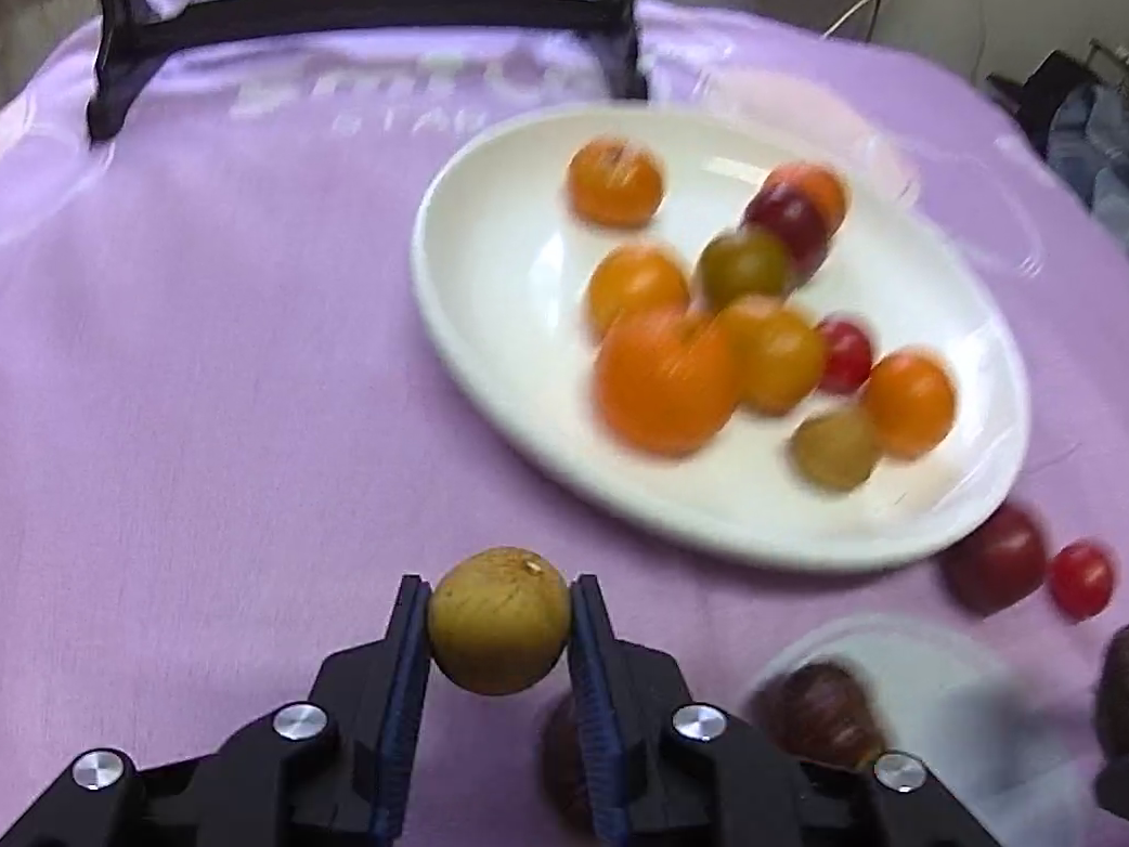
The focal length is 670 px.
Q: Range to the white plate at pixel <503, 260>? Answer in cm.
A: 25.8 cm
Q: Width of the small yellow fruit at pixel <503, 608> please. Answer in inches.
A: 0.9 in
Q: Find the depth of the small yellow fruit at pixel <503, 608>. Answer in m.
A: 0.105 m
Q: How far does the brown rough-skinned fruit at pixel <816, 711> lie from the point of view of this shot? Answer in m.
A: 0.140 m
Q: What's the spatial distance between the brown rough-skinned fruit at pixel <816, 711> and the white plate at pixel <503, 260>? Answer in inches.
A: 7.7 in
